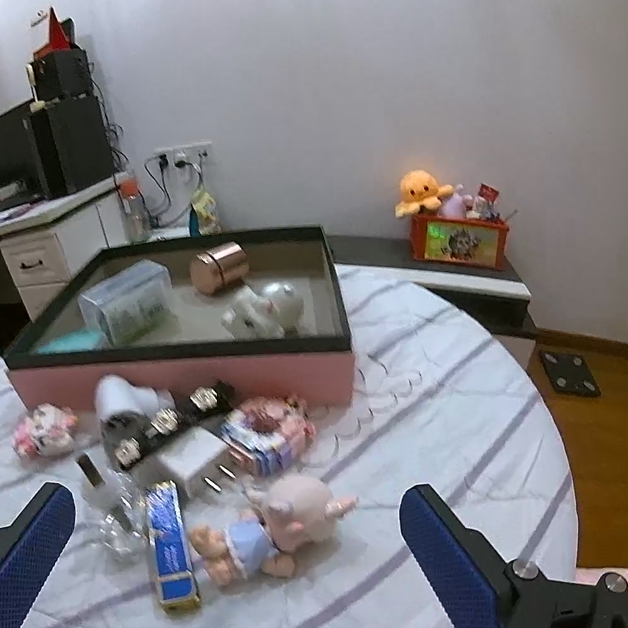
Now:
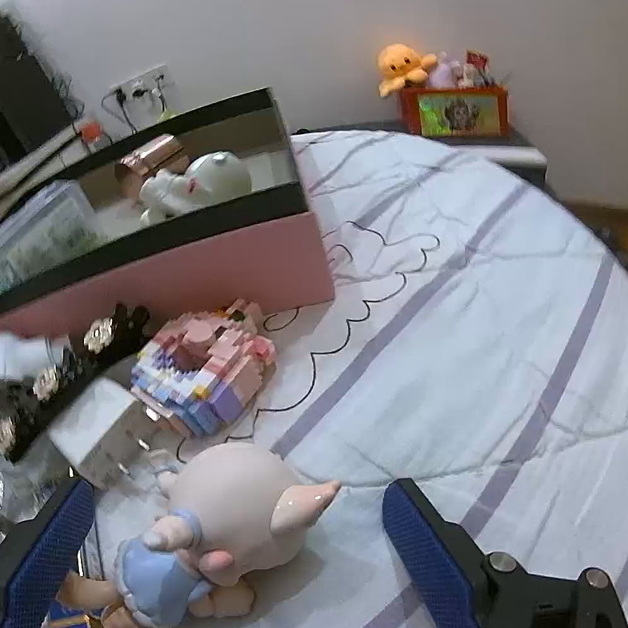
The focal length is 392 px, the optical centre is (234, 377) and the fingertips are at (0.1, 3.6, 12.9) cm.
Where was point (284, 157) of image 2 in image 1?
[331, 297]
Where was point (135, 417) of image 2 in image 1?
[224, 455]
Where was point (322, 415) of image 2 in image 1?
[341, 470]
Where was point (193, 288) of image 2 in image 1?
[267, 381]
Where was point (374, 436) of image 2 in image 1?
[368, 484]
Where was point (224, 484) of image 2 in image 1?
[302, 492]
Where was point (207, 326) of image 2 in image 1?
[278, 408]
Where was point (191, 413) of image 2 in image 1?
[267, 458]
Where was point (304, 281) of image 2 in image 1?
[336, 391]
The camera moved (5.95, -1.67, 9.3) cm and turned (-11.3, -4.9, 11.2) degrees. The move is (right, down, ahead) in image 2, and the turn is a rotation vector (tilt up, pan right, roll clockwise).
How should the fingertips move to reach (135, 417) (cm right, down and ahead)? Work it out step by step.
In image 1: (224, 455)
Lens distortion: small
Without the rotation = (224, 455) rotated by (11.3, 4.9, -11.2) degrees = (265, 374)
Disparity in x = 265 - 135 = 130 px
Pixels from centre = 265 - 234 = 31 px
Depth = (focal length * move right - pixels from centre * move ahead) / disparity = (392 * 5.95 - 31 * 9.3) / 130 = (2332.4 - 288.3) / 130 = 2044.1 / 130 = 15.7 cm
Right of the camera = (x - centre x) * depth / focal length = (135 - 234) * 15.7 / 392 = -4.0 cm
Down from the camera = (y - centre y) * depth / focal length = (417 - 377) * 15.7 / 392 = 1.6 cm
Offset = (right, down, depth) - fingertips = (-4.0, 1.6, 15.7) - (0.1, 3.6, 12.9) = (-4.1, -2.0, 2.8) cm
Would closing now pinch that exact spot? no
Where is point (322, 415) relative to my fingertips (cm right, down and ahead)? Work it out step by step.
In image 1: (341, 470)
Lens distortion: too large to triangulate
Depth ~ 13.7 cm
Right of the camera = (x - centre x) * depth / focal length = (322 - 234) * 13.7 / 392 = 3.1 cm
Down from the camera = (y - centre y) * depth / focal length = (415 - 377) * 13.7 / 392 = 1.3 cm
Offset = (right, down, depth) - fingertips = (3.1, 1.3, 13.7) - (0.1, 3.6, 12.9) = (3.0, -2.3, 0.8) cm
Would closing now pinch that exact spot? no
